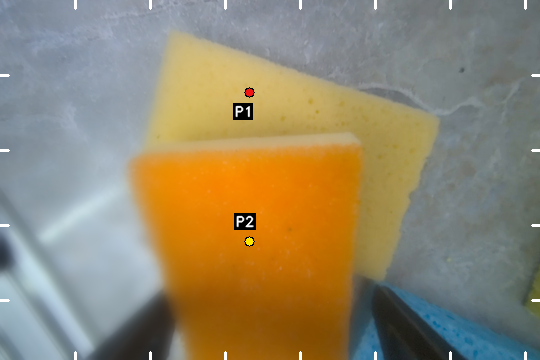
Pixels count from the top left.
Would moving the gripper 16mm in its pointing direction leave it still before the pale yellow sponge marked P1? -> yes
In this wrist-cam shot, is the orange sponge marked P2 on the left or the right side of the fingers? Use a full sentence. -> With the gripper as reference, the orange sponge marked P2 sits to the left.
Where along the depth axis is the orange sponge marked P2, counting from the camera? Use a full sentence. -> The photo places the orange sponge marked P2 at a depth of 73mm.
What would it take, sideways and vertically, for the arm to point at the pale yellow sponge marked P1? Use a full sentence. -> Before approaching the pale yellow sponge marked P1, the arm must first move 13mm left and 73mm up.
